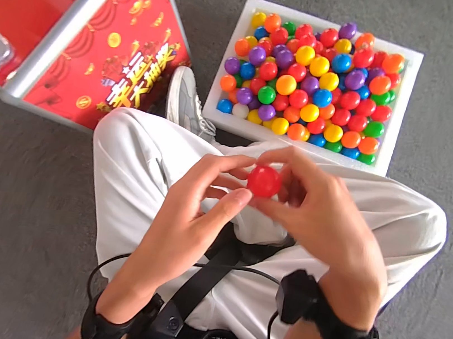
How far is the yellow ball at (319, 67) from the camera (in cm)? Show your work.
Opposite edges: (319, 56), (319, 77)
True size: about 4.4 cm
Size in pixels = 77 - 56 = 21 px
Focal length: about 210 px
Depth = focal length * true size / size in pixels = 210 * 4.4 / 21 = 44.0 cm
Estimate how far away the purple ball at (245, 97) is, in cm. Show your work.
Opposite edges: (244, 87), (244, 105)
True size: about 3.9 cm
Size in pixels = 105 - 87 = 18 px
Depth = focal length * true size / size in pixels = 210 * 3.9 / 18 = 45.5 cm
